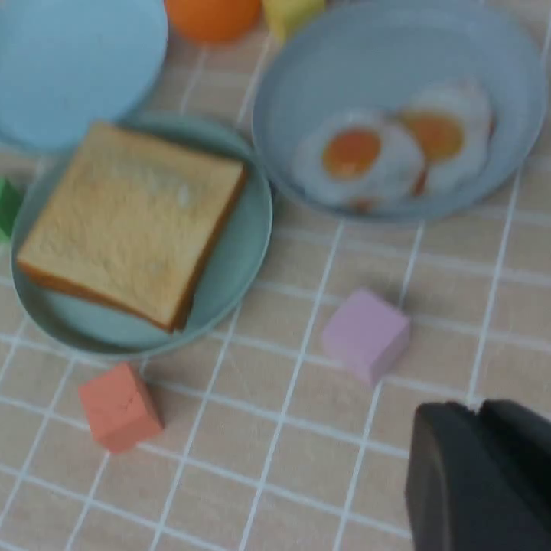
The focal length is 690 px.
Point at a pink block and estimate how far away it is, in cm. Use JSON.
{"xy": [368, 327], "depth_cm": 38.0}
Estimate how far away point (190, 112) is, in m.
0.524
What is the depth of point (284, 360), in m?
0.421
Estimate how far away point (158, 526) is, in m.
0.396
